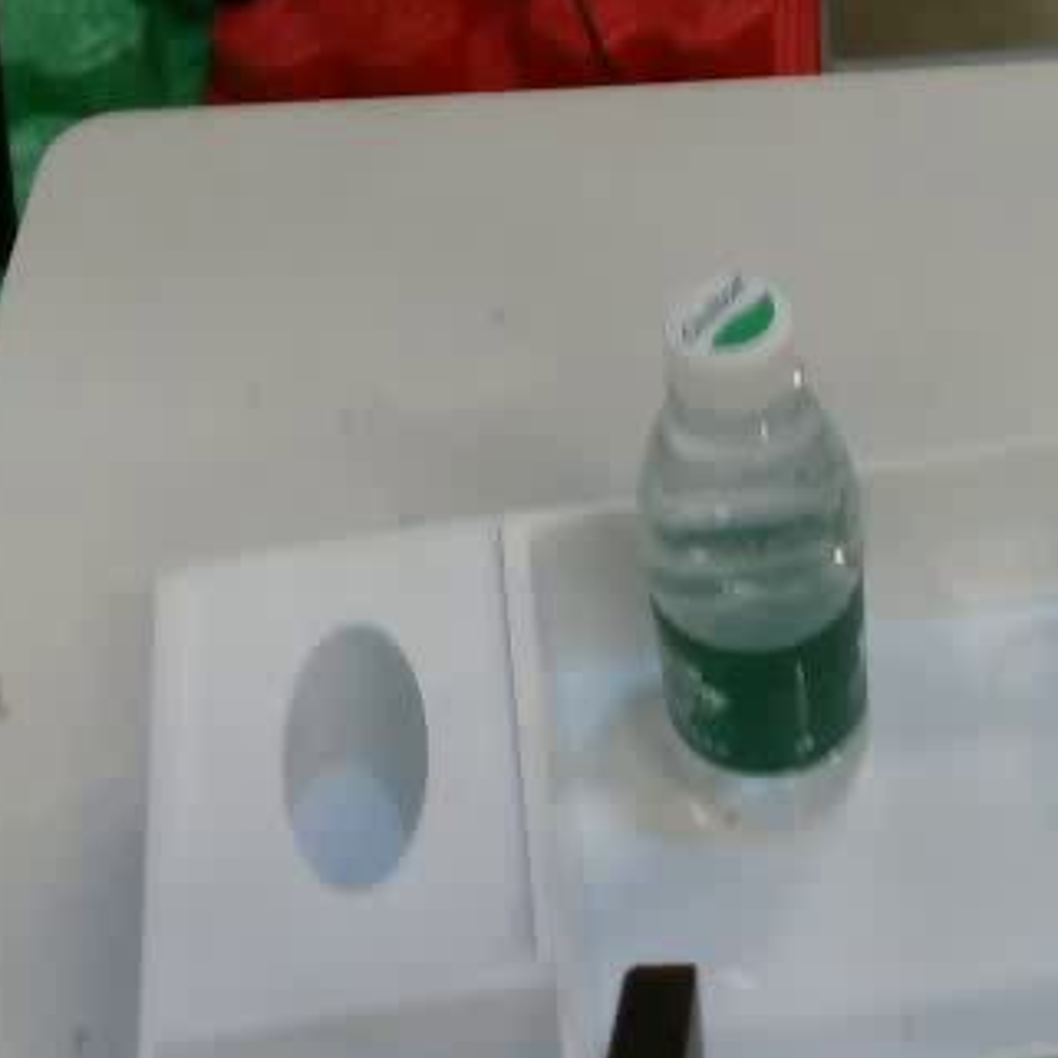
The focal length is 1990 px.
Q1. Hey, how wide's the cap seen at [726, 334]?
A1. about 2.9 centimeters

